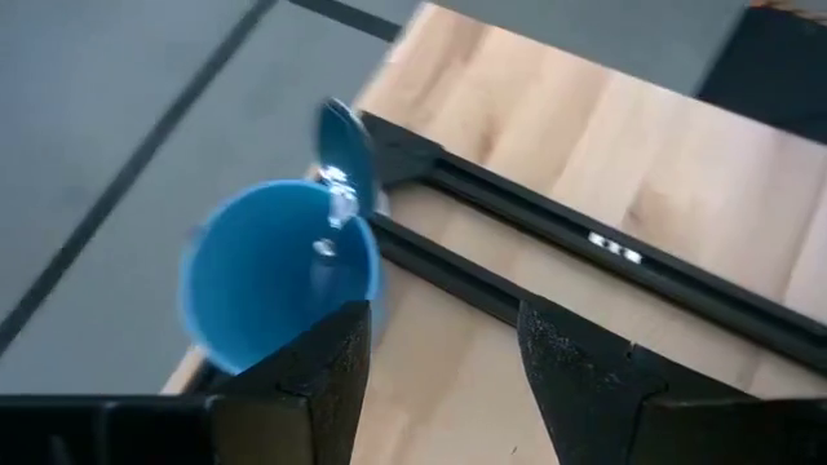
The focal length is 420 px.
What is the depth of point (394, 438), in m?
0.237
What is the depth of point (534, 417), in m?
0.232
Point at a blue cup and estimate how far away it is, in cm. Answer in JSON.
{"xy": [262, 286], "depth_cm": 19.5}
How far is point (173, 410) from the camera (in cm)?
3.4
